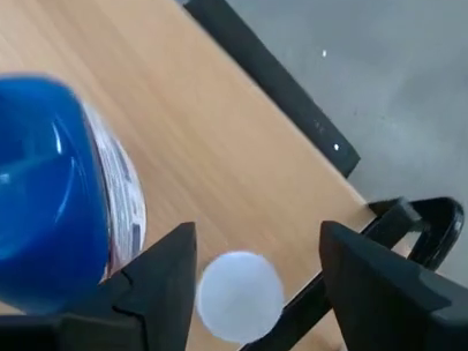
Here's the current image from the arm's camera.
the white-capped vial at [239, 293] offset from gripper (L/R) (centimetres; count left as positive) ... +0.7
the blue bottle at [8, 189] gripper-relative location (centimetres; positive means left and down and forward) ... +6.0, -2.3, -1.9
